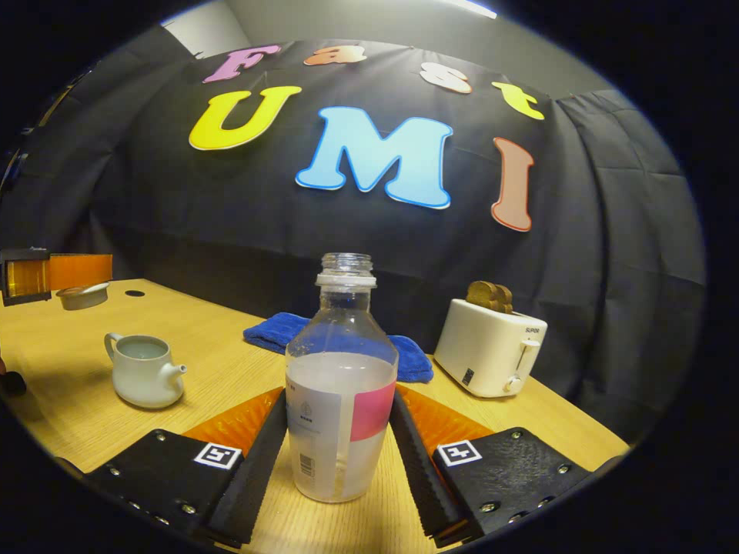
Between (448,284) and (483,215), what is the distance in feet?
0.665

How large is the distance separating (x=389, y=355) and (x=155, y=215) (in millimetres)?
755

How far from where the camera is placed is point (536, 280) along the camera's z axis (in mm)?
528

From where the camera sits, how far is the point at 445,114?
50.9 centimetres

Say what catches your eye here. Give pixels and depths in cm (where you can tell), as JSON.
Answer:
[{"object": "clear plastic water bottle", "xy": [342, 385]}, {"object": "small white ceramic teapot", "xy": [145, 380], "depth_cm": 13.3}]

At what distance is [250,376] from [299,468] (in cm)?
22.7

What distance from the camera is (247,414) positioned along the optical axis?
0.092 meters

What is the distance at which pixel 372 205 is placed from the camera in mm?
508

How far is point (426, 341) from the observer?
1.795 ft

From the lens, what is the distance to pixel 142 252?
49.7 cm

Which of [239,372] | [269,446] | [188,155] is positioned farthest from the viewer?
[188,155]

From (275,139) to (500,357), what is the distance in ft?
2.289

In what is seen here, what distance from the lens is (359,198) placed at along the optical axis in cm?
50.6

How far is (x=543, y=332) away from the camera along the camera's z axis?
32.6 centimetres

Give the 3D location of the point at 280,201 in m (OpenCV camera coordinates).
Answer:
(-0.193, -0.192, 0.501)

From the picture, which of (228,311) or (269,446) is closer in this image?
(269,446)

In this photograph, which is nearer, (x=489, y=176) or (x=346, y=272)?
(x=346, y=272)

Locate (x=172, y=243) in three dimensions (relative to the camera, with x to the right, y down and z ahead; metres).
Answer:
(-0.515, -0.107, 0.496)
